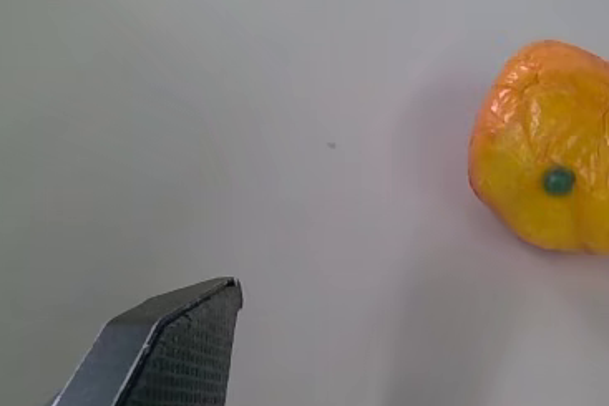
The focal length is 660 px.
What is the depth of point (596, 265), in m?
0.177
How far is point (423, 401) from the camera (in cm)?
14.9
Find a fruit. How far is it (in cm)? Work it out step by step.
Pixel: (574, 140)
Opposite edges: (542, 247), (603, 60)
Apparent span = √((603 − 542)² + (247 − 60)²) = 197 px
Physical span ≈ 5.2 cm
Distance from the camera = focal length × physical span ÷ apparent span = 660 × 5.2 ÷ 197 = 17.4 cm
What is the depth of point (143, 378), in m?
0.066
